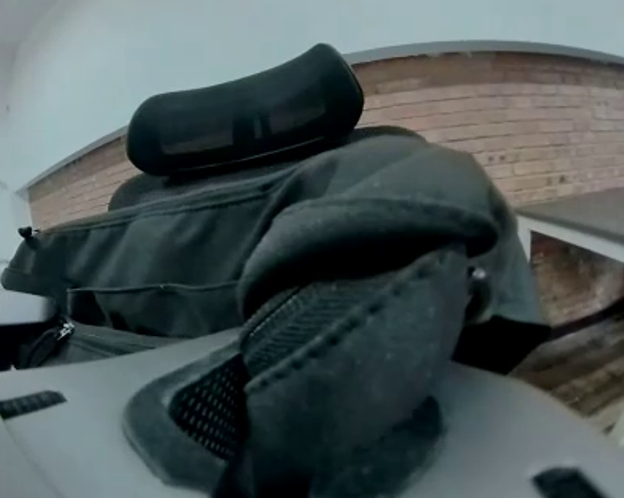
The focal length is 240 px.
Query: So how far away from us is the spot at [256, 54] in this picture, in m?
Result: 0.735 m
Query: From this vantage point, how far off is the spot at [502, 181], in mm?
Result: 836 mm
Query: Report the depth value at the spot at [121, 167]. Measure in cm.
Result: 110.0 cm
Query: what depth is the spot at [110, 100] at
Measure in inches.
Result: 34.5 in
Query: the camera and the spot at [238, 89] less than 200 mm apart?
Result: no
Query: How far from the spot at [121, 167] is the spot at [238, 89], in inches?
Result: 51.5 in
